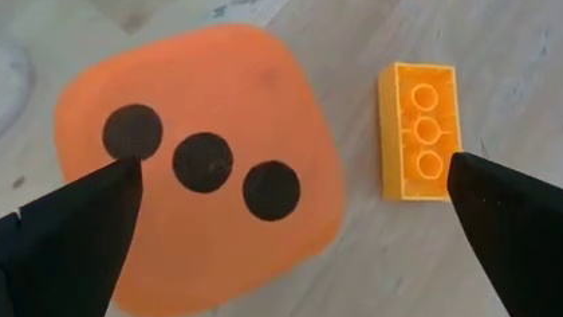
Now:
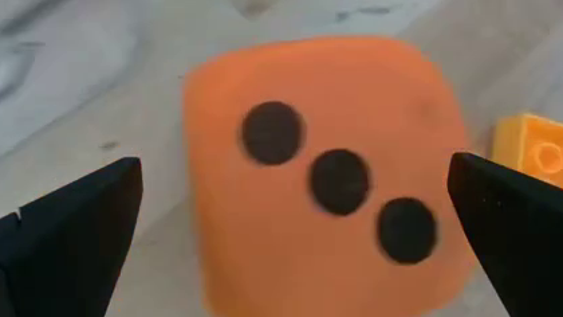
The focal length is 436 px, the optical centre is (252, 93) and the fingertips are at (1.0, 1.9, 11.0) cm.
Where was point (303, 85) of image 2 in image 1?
[155, 83]
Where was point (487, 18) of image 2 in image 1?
out of view
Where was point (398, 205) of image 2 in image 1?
[260, 171]
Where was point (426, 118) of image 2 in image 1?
[271, 87]
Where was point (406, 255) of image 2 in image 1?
[276, 213]
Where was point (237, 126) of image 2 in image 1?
[100, 135]
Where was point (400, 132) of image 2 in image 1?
[250, 105]
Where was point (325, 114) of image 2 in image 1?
[177, 106]
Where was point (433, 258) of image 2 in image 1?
[300, 209]
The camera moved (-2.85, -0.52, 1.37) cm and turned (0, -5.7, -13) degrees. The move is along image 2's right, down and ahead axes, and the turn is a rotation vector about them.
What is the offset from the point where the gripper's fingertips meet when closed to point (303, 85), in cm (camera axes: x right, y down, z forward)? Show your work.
Same point in image 1: (155, 83)
Lens distortion: small
Corrected for the turn = (155, 83) rotated by (0, 5.7, 13) degrees = (204, 67)
Shift in x = 204 − 303 = -99 px
Pixels from centre = 204 − 252 = -48 px
Depth = (focal length × move right − pixels from centre × move ahead) / shift = (436 × (-2.85) − (-48) × 1.37) / (-99) = (-1242.6 − (-65.76)) / (-99) = -1176.84 / (-99) = 11.9 cm
Right of the camera = (x − centre x) × depth / focal length = (303 − 252) × 11.9 / 436 = 1.4 cm
Down from the camera = (y − centre y) × depth / focal length = (85 − 93) × 11.9 / 436 = -0.2 cm
From the fingertips = (right, down, depth) − fingertips = (1.4, -0.2, 11.9) − (1.0, 1.9, 11.0) = (0.4, -2.1, 0.9) cm
Would the fingertips close on that exact spot? no
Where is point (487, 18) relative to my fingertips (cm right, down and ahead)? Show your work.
Same point in image 1: out of view, so can't triangulate
Estimated depth ≈ 21.9 cm
Right of the camera = (x − centre x) × depth / focal length = (487 − 252) × 21.9 / 436 = 11.8 cm
Down from the camera = (y − centre y) × depth / focal length = (18 − 93) × 21.9 / 436 = -3.8 cm
From the fingertips = (right, down, depth) − fingertips = (11.8, -3.8, 21.9) − (1.0, 1.9, 11.0) = (10.8, -5.7, 10.9) cm
Would the fingertips close on that exact spot? no
